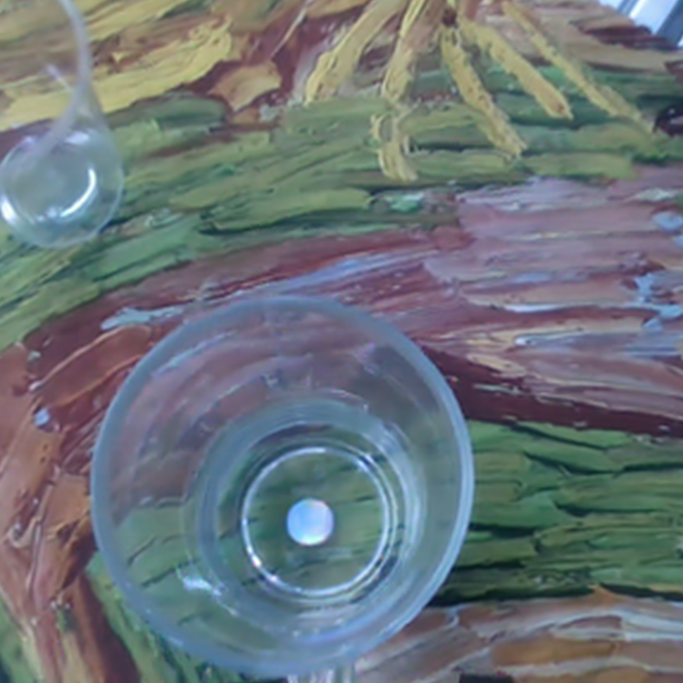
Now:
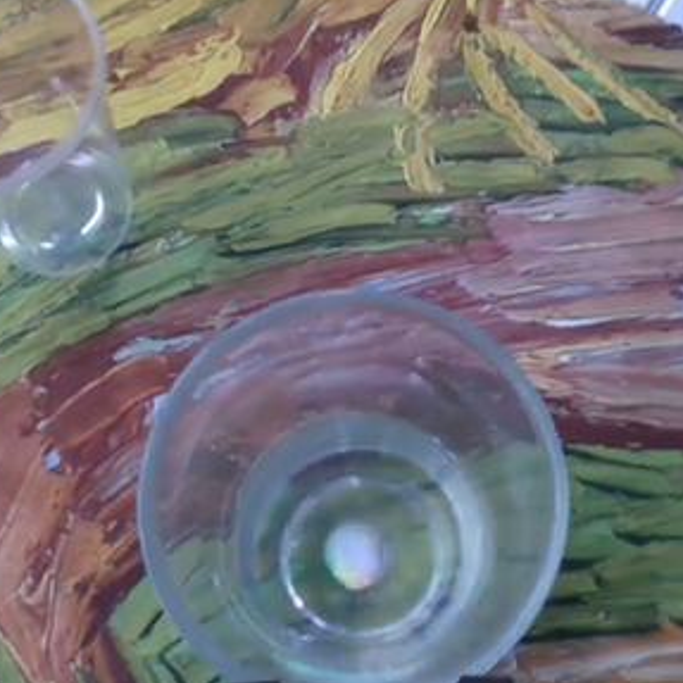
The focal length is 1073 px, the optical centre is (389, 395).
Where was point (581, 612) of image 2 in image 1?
[521, 576]
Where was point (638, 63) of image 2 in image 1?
[609, 62]
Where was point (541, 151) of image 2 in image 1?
[510, 144]
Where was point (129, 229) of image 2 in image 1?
[120, 205]
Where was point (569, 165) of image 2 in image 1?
[536, 158]
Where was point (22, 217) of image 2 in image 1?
[20, 192]
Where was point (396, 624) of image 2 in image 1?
[347, 584]
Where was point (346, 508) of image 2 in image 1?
[305, 474]
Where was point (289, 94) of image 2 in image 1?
[274, 81]
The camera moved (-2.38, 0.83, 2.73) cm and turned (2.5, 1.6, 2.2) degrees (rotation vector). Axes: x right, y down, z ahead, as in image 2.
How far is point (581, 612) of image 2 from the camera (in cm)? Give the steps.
Match in image 1: (521, 576)
Lens distortion: small
With the camera's turn undone = (521, 576) rotated by (-2.5, -1.6, -2.2) degrees = (499, 619)
Disparity in x = 499 - 581 = -82 px
Pixels from centre = 499 - 389 = 110 px
Depth = (focal length * move right - pixels from centre * move ahead) / disparity = (1073 * (-2.38) - 110 * 2.73) / (-82) = (-2553.74 - 300.3) / (-82) = -2854.04 / (-82) = 34.8 cm
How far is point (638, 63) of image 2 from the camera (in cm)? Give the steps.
Match in image 1: (609, 62)
Lens distortion: small
With the camera's turn undone = (609, 62) rotated by (-2.5, -1.6, -2.2) degrees = (564, 107)
Disparity in x = 564 - 638 = -74 px
Pixels from centre = 564 - 389 = 175 px
Depth = (focal length * move right - pixels from centre * move ahead) / disparity = (1073 * (-2.38) - 175 * 2.73) / (-74) = (-2553.74 - 477.75) / (-74) = -3031.49 / (-74) = 41.0 cm
